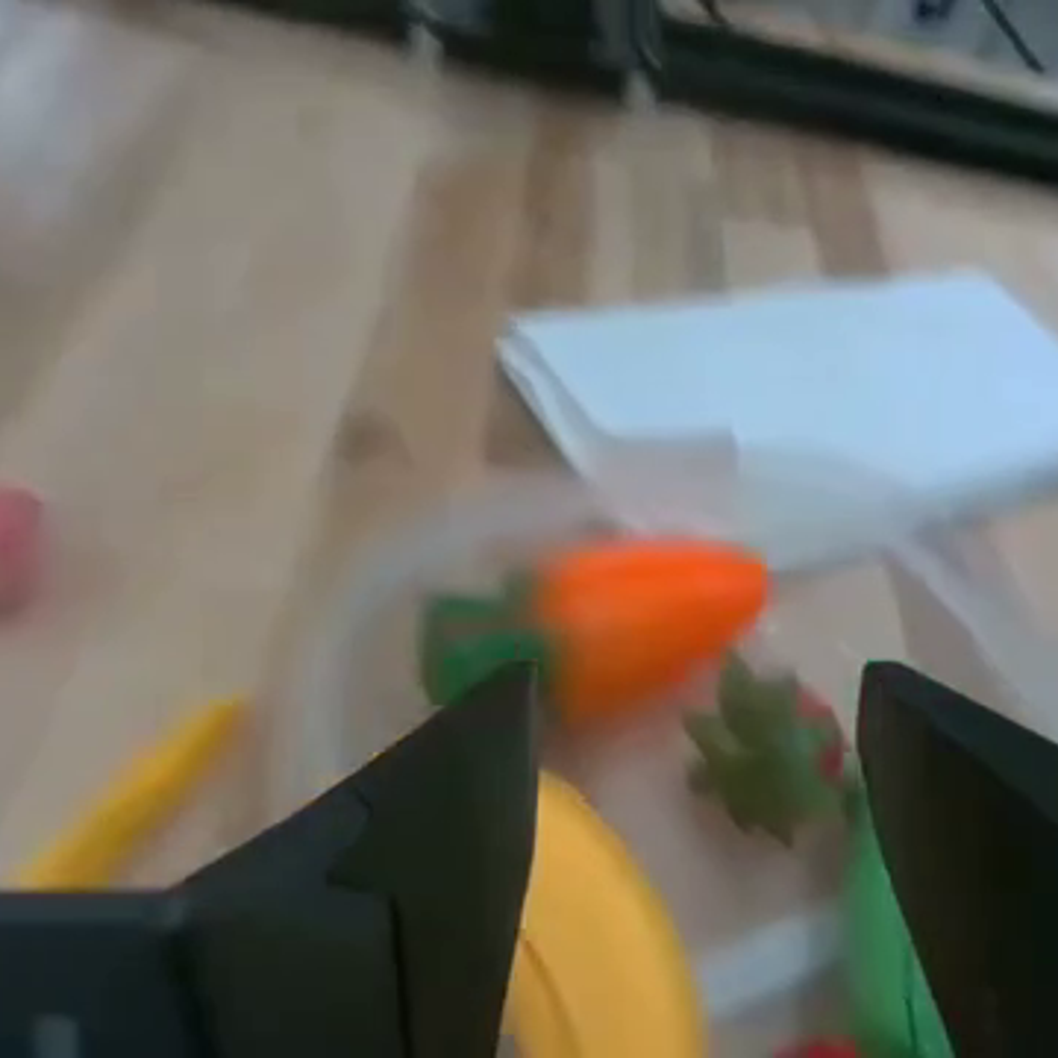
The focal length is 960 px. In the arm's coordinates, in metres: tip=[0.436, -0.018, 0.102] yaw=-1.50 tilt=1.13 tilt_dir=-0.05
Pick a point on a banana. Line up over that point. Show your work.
Banana: at (595, 941)
Spot straight below the gripper: (563, 947)
Gap right in the image: about 0.006 m
Gap up in the image: about 0.002 m
Image right, in the arm's axes = (cos(yaw), sin(yaw)) = (cos(-1.50), sin(-1.50)) = (0.071, -0.997)
Image up, in the arm's axes = (-sin(yaw), cos(yaw)) = (0.997, 0.071)
Move = gap right * image right + gap up * image up = 0.006 * (0.071, -0.997) + 0.002 * (0.997, 0.071) = (0.002, -0.006) m
Goal = tip + move = (0.436, -0.018) + (0.002, -0.006) = (0.438, -0.024) m
Length of the move = sqrt(0.002^2 + (-0.006)^2) = 0.006 m
Lined up before the move (within 0.02 m)? 0.006 < 0.02, so yes
